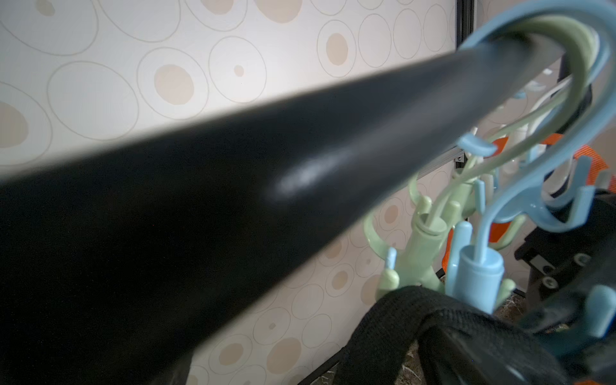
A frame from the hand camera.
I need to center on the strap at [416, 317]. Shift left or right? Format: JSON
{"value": "right"}
